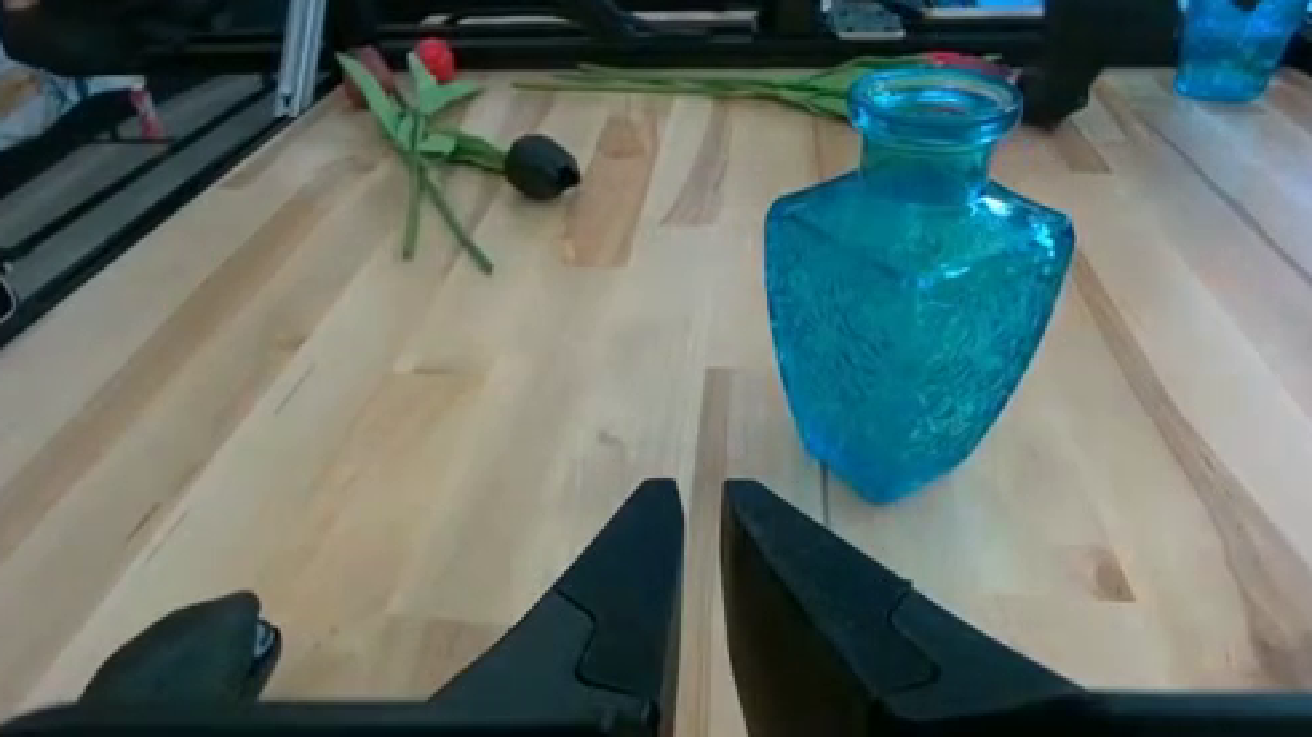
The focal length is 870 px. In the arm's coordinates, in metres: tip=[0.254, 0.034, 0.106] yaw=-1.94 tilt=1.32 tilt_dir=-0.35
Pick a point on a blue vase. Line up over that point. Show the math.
Blue vase: pixel (915, 276)
Spot straight below the gripper: below the image
Error right in the image: about 0.060 m
Error up in the image: about 0.122 m
Image right, in the arm's axes = (cos(yaw), sin(yaw)) = (cos(-1.94), sin(-1.94)) = (-0.361, -0.933)
Image up, in the arm's axes = (-sin(yaw), cos(yaw)) = (0.933, -0.361)
Move = error right * image right + error up * image up = 0.060 * (-0.361, -0.933) + 0.122 * (0.933, -0.361) = (0.092, -0.100) m
Goal = tip + move = (0.254, 0.034) + (0.092, -0.100) = (0.346, -0.066) m
Length of the move = sqrt(0.092^2 + (-0.100)^2) = 0.136 m
Already lined up (within 0.02 m)? 0.136 >= 0.02, so no
